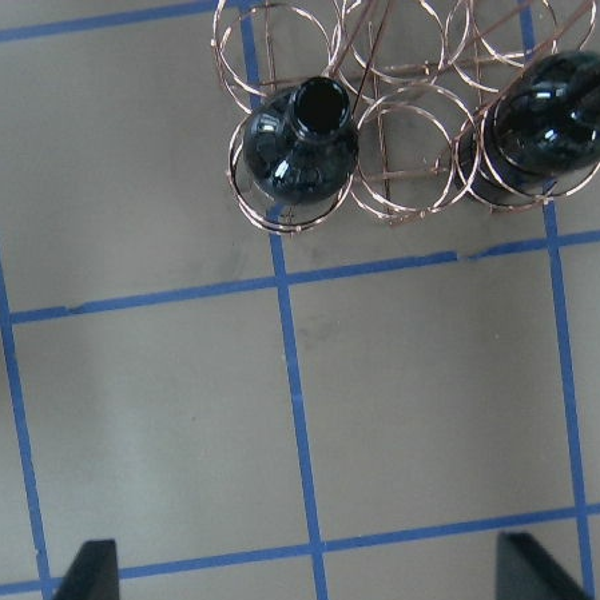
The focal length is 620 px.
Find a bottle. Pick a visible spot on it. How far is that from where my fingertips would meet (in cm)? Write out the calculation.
Where the fingertips would meet: pixel (302, 544), depth ≈ 16.0 cm
Bottle: pixel (290, 154), depth ≈ 34.9 cm
Ahead = object depth − fingertip depth = 34.9 − 16.0 = 18.9 cm
Right of the fingertips ≈ 0.7 cm
Down from the fingertips ≈ -15.1 cm
Total distance = √(ahead² + right² + down²) = √(18.9² + 0.7² + (-15.1)²) = 24.2 cm
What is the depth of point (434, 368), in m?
0.546
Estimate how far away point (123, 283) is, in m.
0.542
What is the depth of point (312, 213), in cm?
51.6
